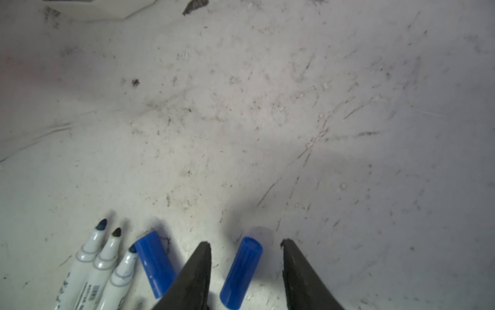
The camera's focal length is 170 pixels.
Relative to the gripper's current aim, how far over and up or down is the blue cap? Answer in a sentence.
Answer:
For a straight-on approach to the blue cap, shift the end effector 1 millimeter left and 15 millimeters down.
